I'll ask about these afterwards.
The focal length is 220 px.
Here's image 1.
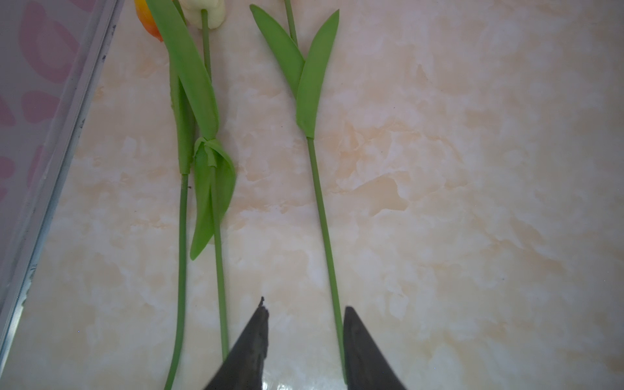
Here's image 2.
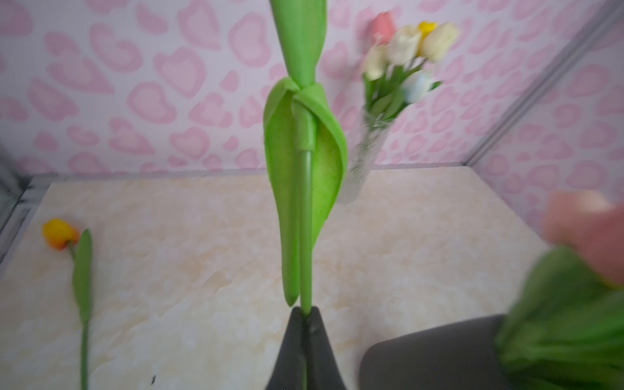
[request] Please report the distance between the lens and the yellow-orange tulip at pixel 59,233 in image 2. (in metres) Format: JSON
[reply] {"result_m": 0.307}
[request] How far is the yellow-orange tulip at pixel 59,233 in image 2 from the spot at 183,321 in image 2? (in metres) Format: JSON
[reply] {"result_m": 0.211}
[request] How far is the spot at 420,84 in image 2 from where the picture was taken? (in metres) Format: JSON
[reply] {"result_m": 0.289}
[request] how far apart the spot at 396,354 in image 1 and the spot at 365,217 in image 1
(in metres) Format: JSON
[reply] {"result_m": 0.098}
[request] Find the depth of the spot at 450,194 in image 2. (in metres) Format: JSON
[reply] {"result_m": 0.638}
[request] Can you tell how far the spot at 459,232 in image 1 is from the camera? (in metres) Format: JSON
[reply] {"result_m": 0.172}
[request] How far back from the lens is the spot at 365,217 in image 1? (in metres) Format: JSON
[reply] {"result_m": 0.175}
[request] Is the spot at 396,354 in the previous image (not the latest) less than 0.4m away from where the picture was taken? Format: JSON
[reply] {"result": true}
